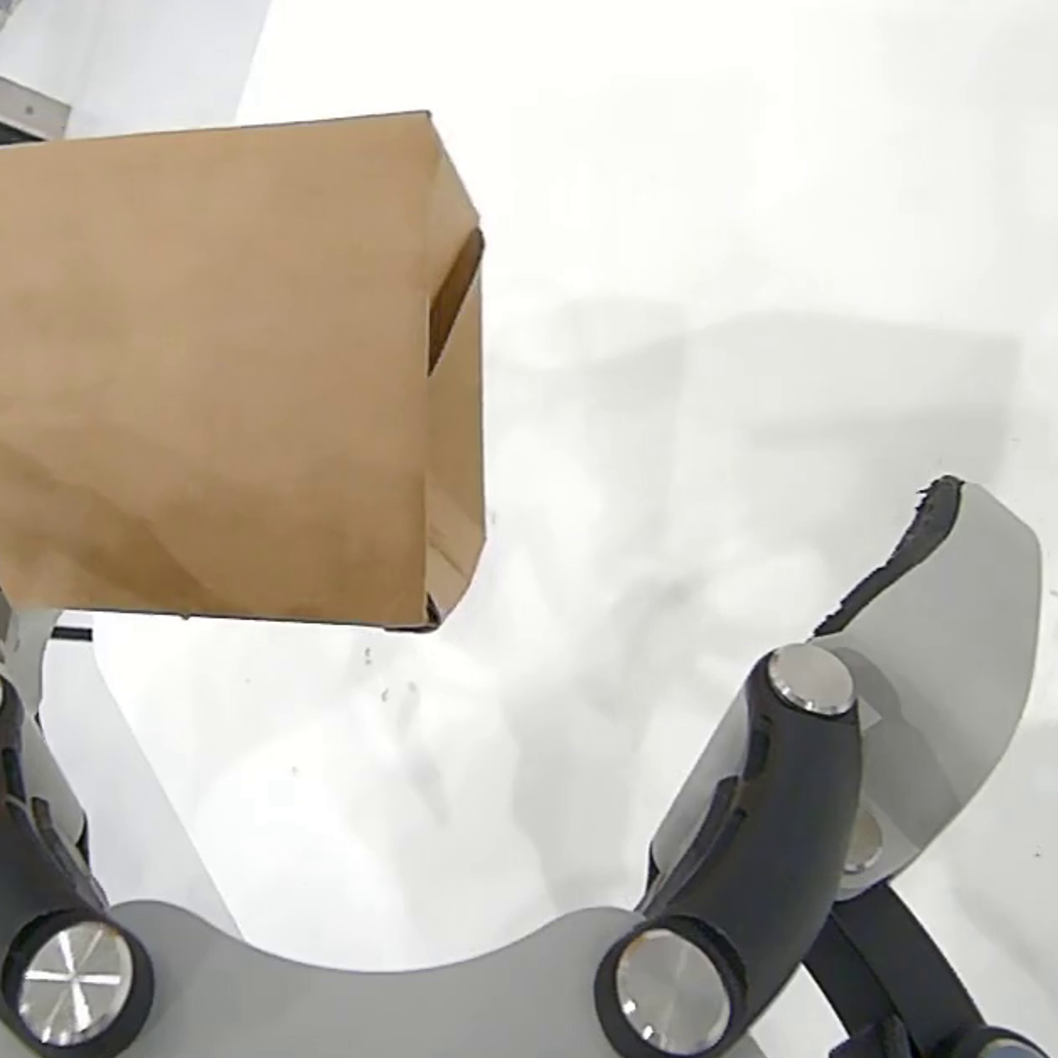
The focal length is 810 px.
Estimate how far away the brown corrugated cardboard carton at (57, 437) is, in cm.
13.5
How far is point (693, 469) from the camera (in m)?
0.24
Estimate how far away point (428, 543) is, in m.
0.12
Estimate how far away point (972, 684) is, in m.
0.08
